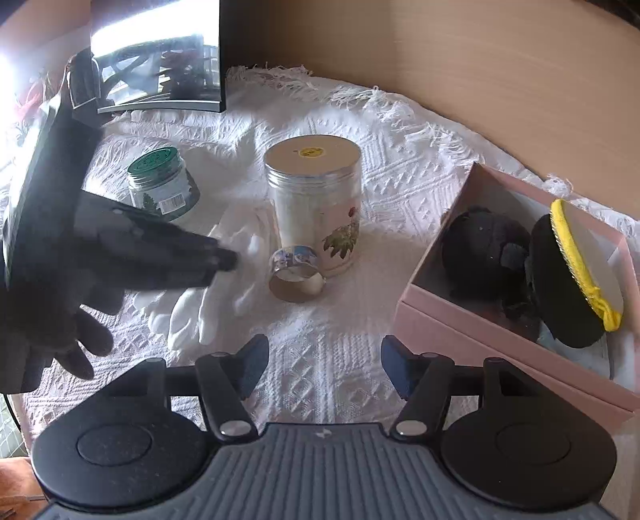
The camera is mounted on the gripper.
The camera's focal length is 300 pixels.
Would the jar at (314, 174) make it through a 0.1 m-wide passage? yes
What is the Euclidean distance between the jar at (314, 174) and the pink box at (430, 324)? 0.120 m
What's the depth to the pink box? 0.166 m
